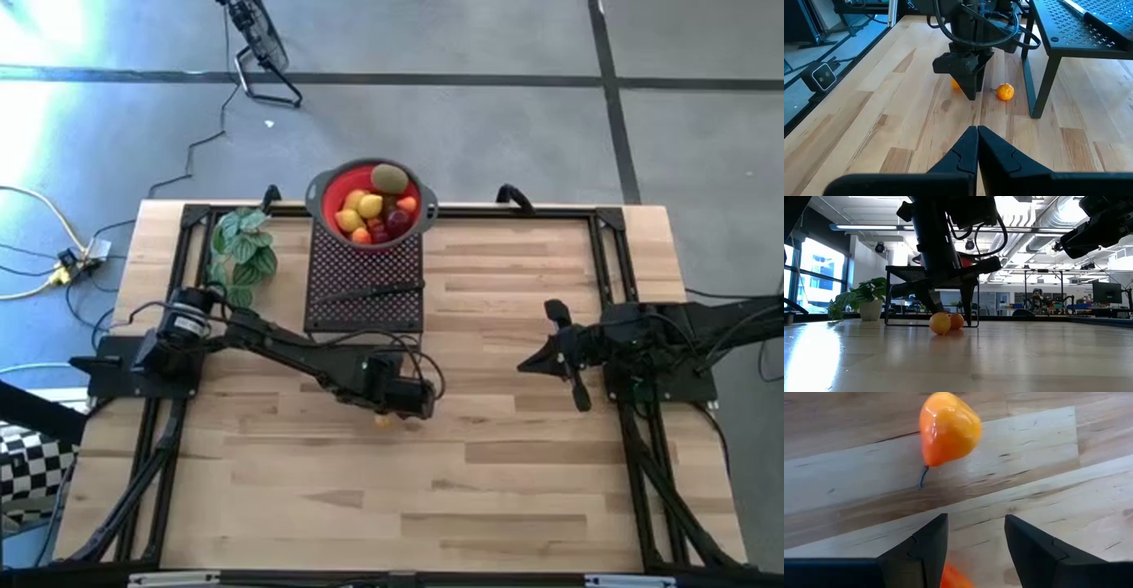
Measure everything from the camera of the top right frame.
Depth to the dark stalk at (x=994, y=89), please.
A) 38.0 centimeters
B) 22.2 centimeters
A)
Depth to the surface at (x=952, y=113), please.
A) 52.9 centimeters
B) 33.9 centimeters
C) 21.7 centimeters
B)
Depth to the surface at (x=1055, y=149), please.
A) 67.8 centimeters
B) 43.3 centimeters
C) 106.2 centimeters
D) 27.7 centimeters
D)
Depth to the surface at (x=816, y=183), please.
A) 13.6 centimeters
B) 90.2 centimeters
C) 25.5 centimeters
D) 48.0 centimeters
C)
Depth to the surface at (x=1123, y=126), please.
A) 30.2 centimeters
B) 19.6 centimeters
A)
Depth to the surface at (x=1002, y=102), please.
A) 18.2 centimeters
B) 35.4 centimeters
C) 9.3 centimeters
B)
